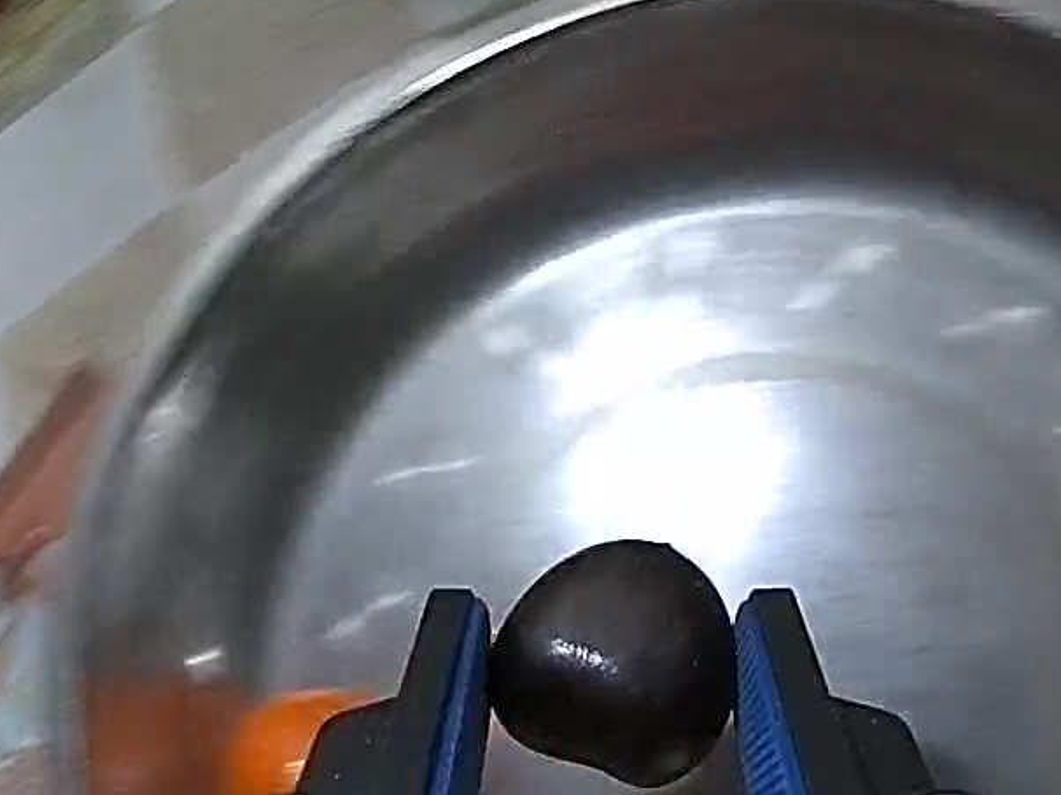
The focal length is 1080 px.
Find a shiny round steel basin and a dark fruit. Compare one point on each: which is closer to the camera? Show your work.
Shiny round steel basin: at (881, 284), depth ≈ 17.9 cm
Dark fruit: at (608, 671), depth ≈ 11.3 cm
Compare the depths: 11.3 < 17.9
Answer: dark fruit
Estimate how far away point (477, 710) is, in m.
0.106
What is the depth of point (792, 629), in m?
0.110
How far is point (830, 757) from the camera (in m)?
0.088
